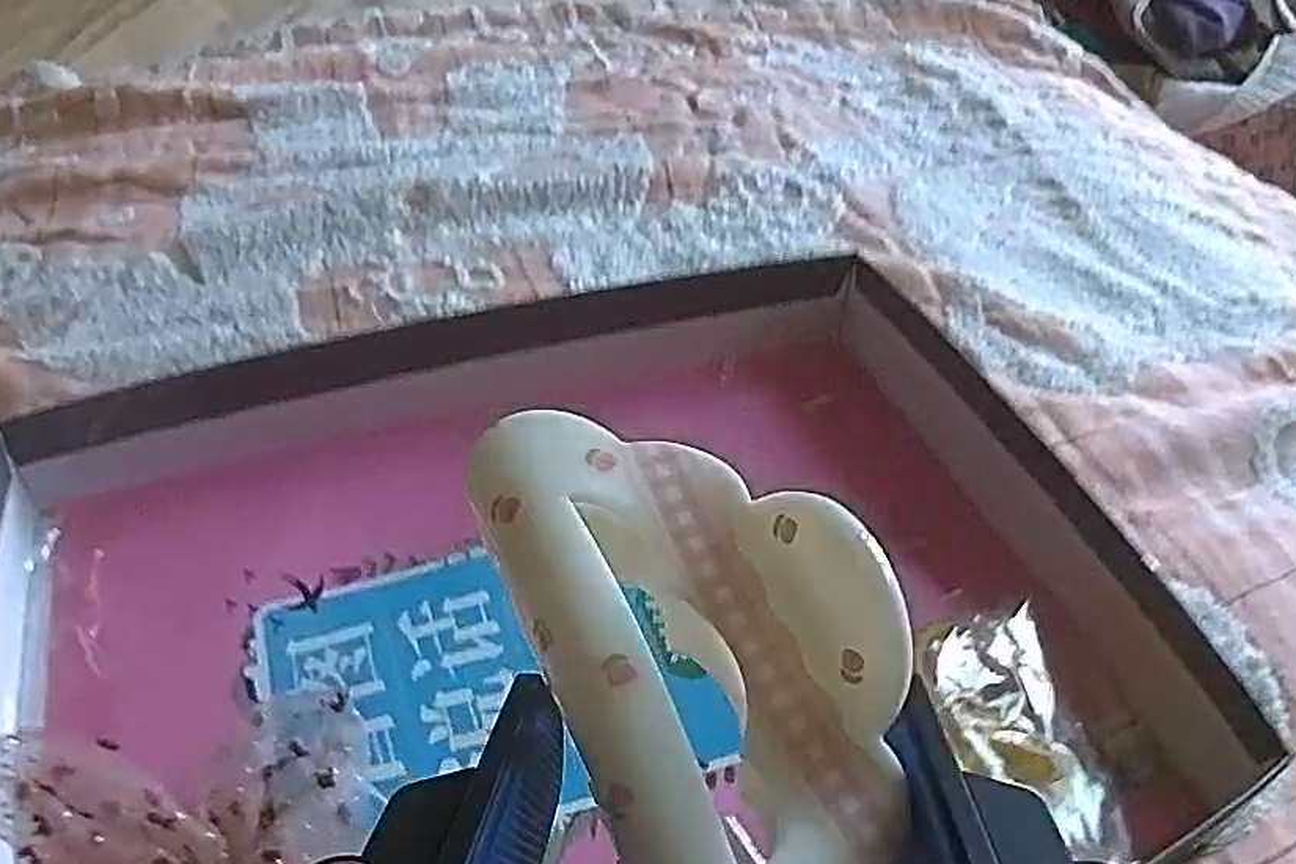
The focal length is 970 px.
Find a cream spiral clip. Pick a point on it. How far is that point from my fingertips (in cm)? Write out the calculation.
Where the fingertips would meet: at (709, 725), depth ≈ 13.1 cm
Cream spiral clip: at (778, 596), depth ≈ 11.1 cm
Forward = object depth - fingertip depth = 11.1 - 13.1 = -2.0 cm
Right of the fingertips ≈ 0.8 cm
Down from the fingertips ≈ -2.1 cm
Distance = sqrt(forward^2 + right^2 + down^2) = sqrt((-2.0)^2 + 0.8^2 + (-2.1)^2) = 3.0 cm
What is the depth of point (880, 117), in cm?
52.5
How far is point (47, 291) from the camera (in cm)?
33.4
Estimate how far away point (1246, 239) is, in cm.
46.2
